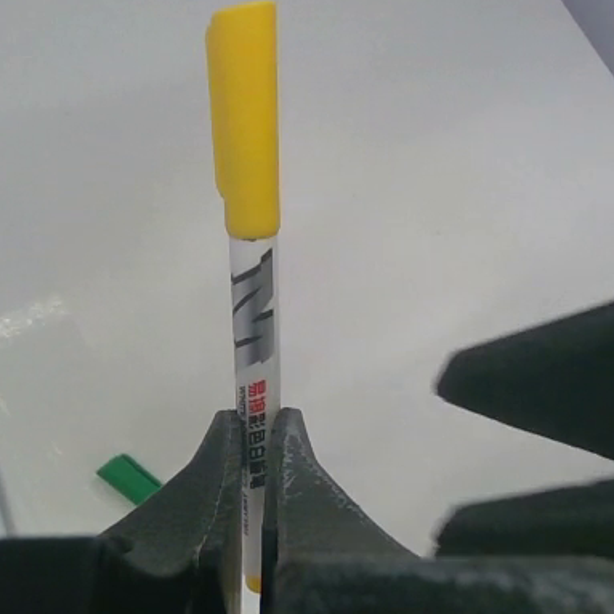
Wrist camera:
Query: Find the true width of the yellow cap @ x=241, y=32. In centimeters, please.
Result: Close to 1.2 centimeters.
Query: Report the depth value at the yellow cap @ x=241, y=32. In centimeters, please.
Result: Somewhere near 10.5 centimeters.
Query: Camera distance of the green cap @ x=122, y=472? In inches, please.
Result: Estimated at 10.2 inches.
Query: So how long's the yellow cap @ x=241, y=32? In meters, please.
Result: Probably 0.040 meters.
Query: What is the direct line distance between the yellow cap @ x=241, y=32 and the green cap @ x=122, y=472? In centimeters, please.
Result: ~20.0 centimeters
